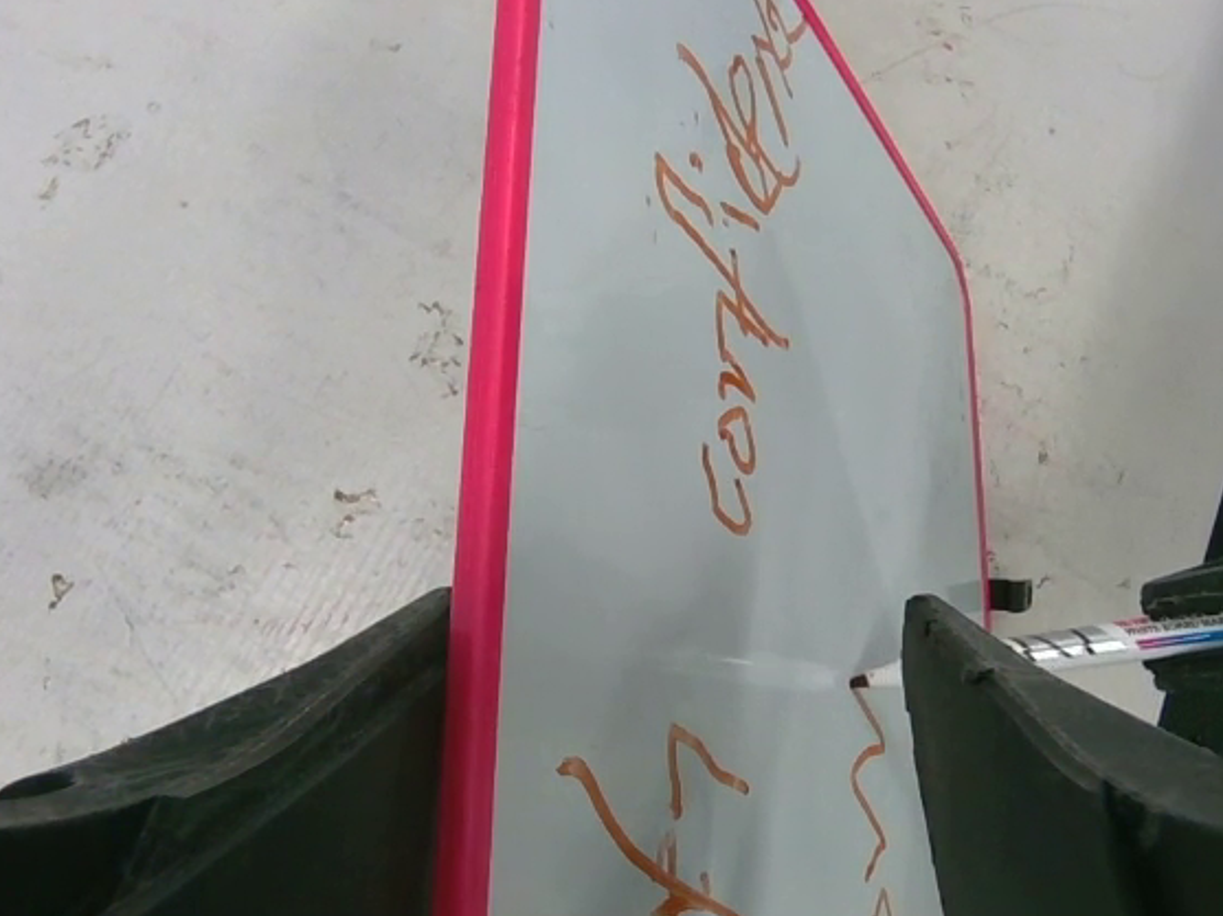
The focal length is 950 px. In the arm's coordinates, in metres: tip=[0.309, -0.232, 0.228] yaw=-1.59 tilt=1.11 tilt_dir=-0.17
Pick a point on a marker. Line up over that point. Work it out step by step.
Marker: pixel (1131, 640)
Where the gripper would land: (667, 618)
Offset right in the image ≈ 0.126 m
Offset up in the image ≈ 0.001 m
Image right, in the arm's axes = (cos(yaw), sin(yaw)) = (cos(-1.59), sin(-1.59)) = (-0.019, -1.000)
Image up, in the arm's axes = (-sin(yaw), cos(yaw)) = (1.000, -0.019)
Move = offset right × image right + offset up × image up = 0.126 × (-0.019, -1.000) + 0.001 × (1.000, -0.019) = (-0.001, -0.126) m
Goal = tip + move = (0.309, -0.232) + (-0.001, -0.126) = (0.308, -0.358) m
Distance to move = √((-0.001)² + (-0.126)²) = 0.126 m
Lined up before moving (within 0.02 m)? 0.126 ≥ 0.02, so no
